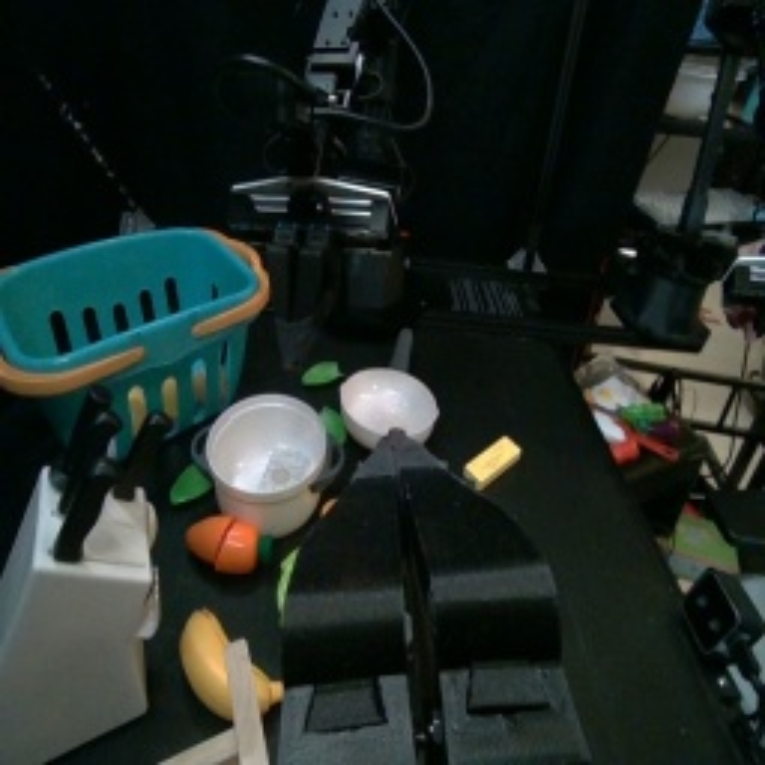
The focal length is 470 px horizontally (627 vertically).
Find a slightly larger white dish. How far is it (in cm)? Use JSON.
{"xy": [267, 455], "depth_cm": 48.1}
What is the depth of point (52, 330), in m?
0.482
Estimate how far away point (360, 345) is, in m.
0.671
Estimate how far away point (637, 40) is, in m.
0.776
